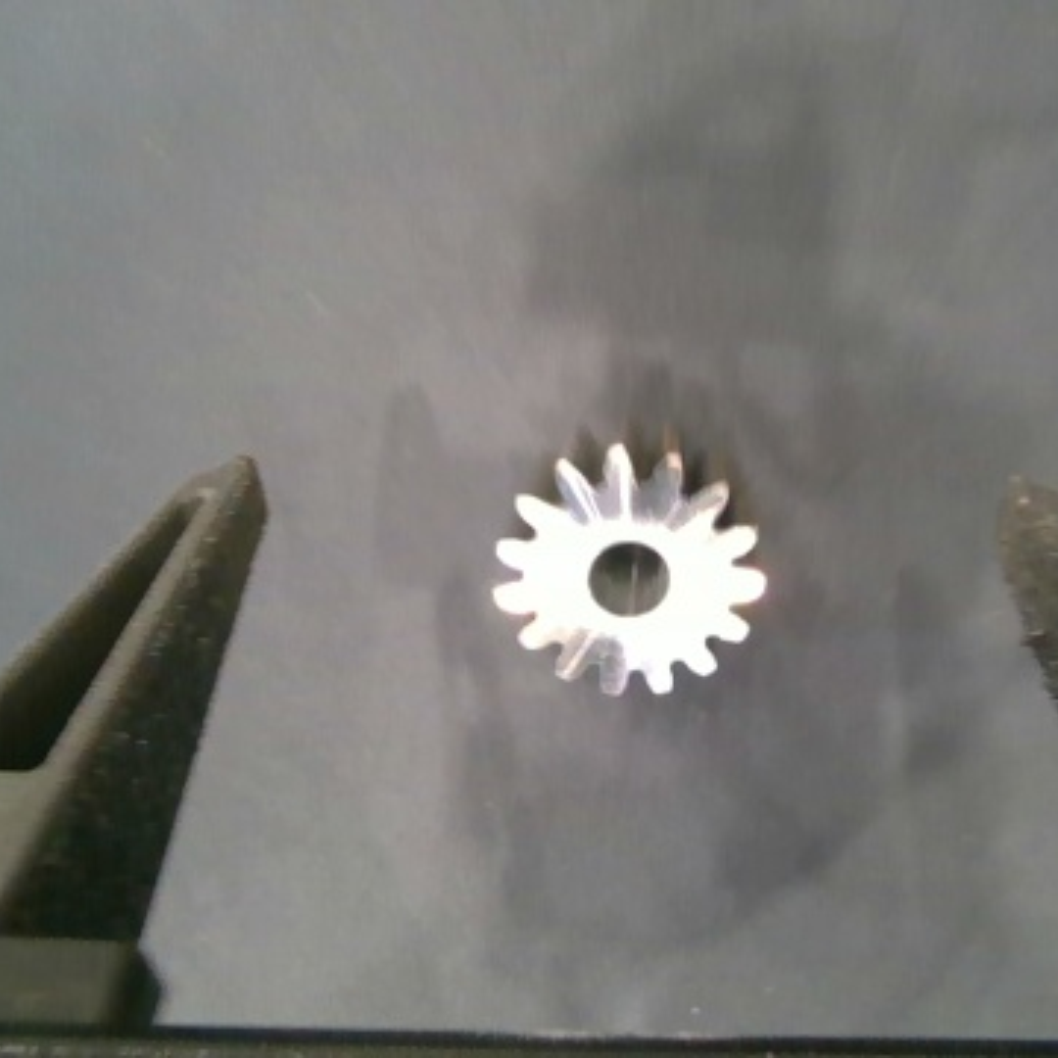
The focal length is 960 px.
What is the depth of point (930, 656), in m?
0.214
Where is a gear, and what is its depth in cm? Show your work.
Pixel: (639, 518)
Edge pixels: (561, 643), (702, 489)
Size in pixels = √((702 - 561)² + (643 - 489)²) = 209 px
Actual size ≈ 4.2 cm
Depth = focal length × actual size / size in pixels = 960 × 4.2 / 209 = 19.3 cm
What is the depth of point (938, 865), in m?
0.231
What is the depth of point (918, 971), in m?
0.241
